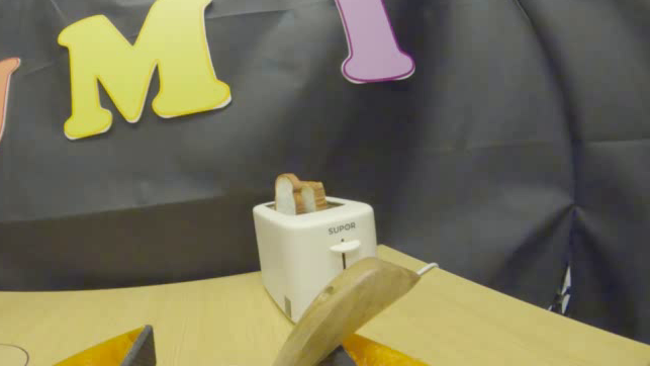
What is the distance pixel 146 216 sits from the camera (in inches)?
21.61

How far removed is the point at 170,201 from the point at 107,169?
149 millimetres

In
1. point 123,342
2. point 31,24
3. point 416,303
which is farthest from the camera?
point 31,24

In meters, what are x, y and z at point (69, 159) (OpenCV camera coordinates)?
(-0.499, -0.068, 0.519)

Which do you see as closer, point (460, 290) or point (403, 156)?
point (460, 290)

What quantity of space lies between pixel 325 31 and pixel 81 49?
51.6cm

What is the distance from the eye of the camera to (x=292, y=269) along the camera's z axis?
38.1 centimetres

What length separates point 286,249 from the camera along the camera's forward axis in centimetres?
38.7

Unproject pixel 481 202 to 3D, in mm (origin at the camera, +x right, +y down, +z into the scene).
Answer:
(350, 39, 676)

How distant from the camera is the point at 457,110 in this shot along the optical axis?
0.661m

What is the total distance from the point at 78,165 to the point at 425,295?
67.5cm

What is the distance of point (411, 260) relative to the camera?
60.2 cm

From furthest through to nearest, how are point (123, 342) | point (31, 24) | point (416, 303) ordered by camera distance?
point (31, 24) → point (416, 303) → point (123, 342)

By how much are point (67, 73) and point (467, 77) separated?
0.867 meters

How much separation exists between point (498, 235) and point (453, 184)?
7.07 inches

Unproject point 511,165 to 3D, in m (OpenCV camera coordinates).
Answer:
(0.433, -0.054, 0.676)

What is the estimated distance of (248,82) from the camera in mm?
582

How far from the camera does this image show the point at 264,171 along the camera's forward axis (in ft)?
1.950

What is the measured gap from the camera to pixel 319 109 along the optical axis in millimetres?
612

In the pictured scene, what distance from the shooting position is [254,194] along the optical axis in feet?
1.942

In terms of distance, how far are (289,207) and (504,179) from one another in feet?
1.688

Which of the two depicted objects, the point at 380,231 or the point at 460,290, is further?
the point at 380,231

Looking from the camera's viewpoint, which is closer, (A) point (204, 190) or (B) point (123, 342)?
(B) point (123, 342)
